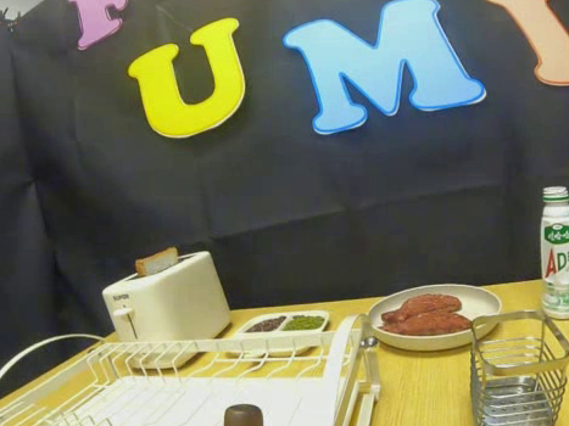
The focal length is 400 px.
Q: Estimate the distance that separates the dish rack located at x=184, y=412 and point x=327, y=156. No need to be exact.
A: Best guess: 0.57 m.
